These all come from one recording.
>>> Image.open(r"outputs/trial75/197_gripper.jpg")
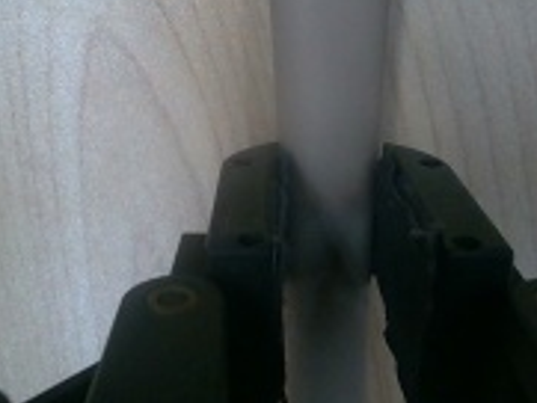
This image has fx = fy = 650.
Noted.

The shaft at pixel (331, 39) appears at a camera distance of 8.8 centimetres.
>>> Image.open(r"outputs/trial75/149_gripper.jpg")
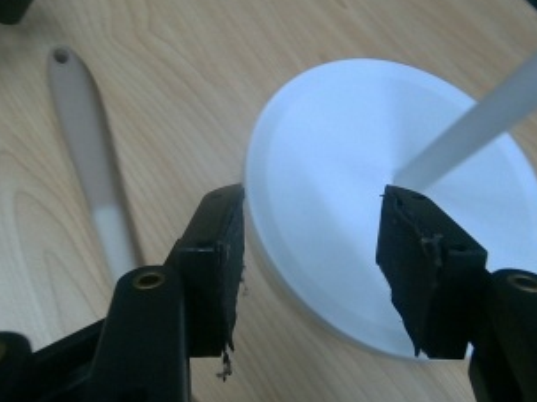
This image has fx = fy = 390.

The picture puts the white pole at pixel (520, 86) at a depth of 15.7 centimetres.
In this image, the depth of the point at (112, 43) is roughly 26.4 centimetres.
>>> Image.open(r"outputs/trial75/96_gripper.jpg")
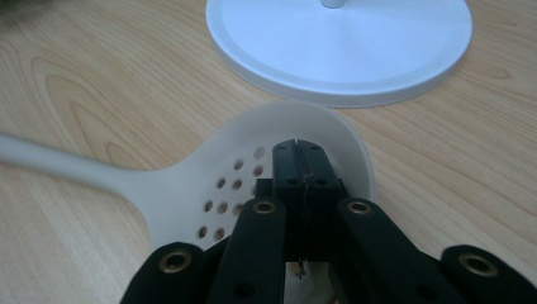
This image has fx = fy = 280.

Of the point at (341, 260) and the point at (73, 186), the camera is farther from the point at (73, 186).
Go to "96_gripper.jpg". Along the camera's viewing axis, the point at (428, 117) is 17.4 centimetres out.
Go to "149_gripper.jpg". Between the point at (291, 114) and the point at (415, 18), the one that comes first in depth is the point at (291, 114).
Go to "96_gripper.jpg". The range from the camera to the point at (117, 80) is 20.0 centimetres.
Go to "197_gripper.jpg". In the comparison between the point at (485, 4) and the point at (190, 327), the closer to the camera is the point at (190, 327).
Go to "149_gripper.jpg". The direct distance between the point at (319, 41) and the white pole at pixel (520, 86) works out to 17.7 centimetres.
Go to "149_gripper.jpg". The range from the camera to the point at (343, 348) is 20.9 centimetres.
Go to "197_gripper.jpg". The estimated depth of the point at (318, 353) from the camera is 9.9 centimetres.
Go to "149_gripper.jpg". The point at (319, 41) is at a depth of 30.3 centimetres.
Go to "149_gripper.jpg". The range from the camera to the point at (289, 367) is 20.0 centimetres.
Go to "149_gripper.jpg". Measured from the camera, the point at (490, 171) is 26.7 centimetres away.
